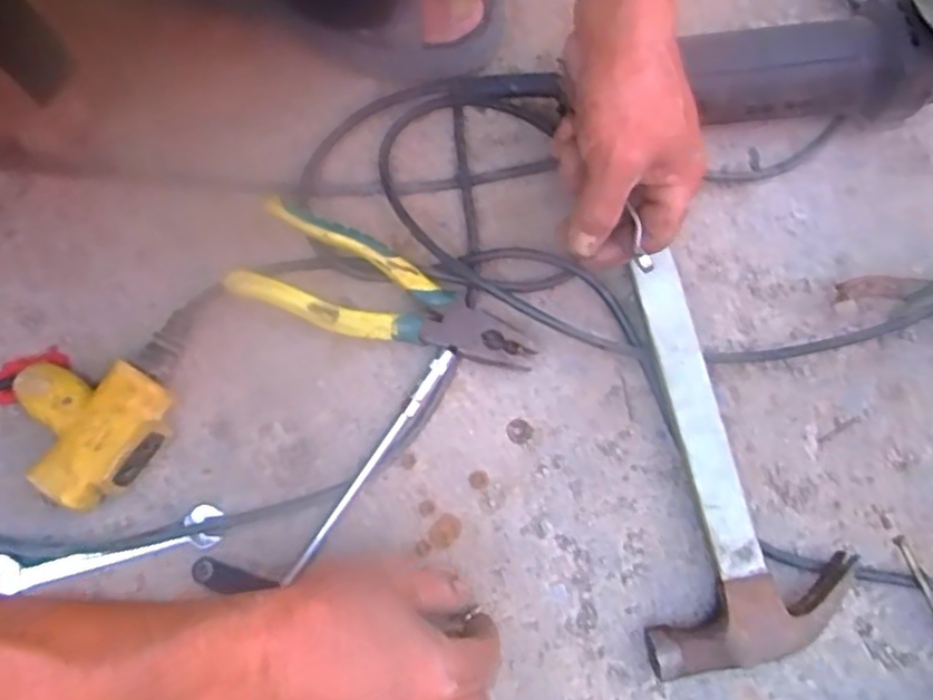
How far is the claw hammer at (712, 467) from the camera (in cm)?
45.3
